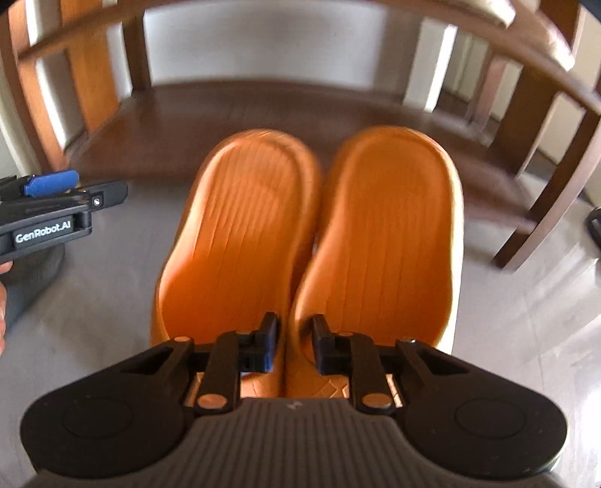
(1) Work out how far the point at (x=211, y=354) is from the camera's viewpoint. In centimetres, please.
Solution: 7.7 centimetres
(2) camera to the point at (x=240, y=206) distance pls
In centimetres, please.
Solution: 14.9 centimetres
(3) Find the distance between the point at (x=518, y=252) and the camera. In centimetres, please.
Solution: 32.3 centimetres
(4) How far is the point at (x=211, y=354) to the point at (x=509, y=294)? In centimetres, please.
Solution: 45.9 centimetres
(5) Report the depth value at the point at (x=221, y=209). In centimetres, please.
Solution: 14.9 centimetres
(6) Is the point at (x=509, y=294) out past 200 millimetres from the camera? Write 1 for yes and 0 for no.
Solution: 1
